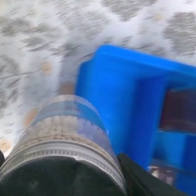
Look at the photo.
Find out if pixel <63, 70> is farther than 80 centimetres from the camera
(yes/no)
No

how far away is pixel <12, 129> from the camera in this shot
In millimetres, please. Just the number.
334

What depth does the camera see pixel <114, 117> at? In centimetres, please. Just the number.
37.0

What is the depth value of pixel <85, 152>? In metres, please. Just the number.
0.100

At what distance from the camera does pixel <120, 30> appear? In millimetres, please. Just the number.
381

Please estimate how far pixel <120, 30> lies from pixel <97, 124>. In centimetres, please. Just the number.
25.2

